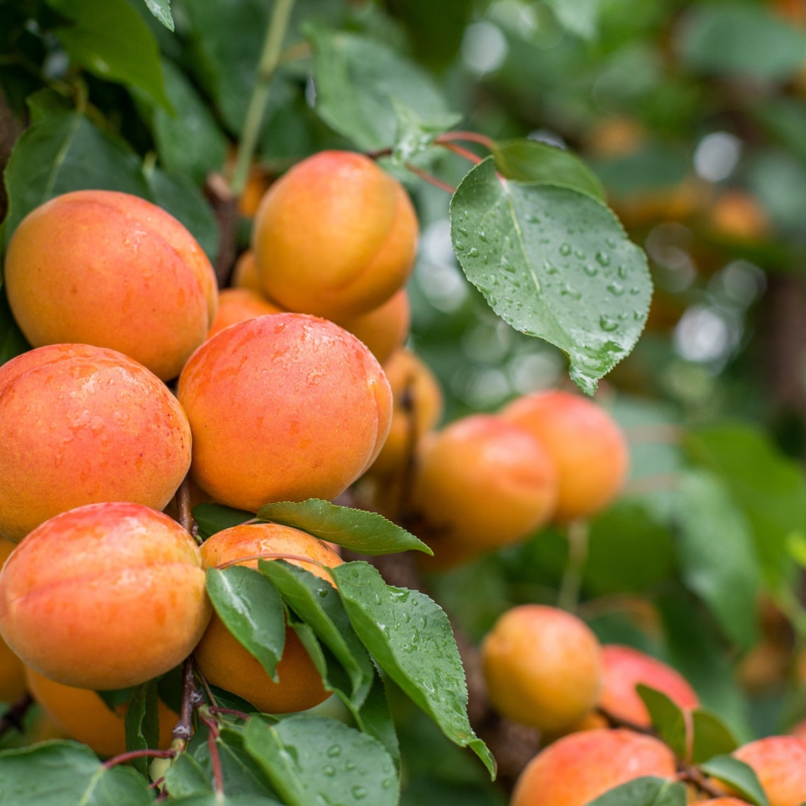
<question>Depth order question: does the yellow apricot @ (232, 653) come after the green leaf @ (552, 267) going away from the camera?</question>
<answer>No.</answer>
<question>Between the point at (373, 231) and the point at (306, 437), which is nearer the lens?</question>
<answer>The point at (306, 437).</answer>
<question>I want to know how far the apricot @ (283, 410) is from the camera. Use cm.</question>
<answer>Approx. 32 cm.</answer>
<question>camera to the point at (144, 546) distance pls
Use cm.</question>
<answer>Approx. 29 cm.</answer>
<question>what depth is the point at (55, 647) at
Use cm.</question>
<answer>Approx. 29 cm.</answer>
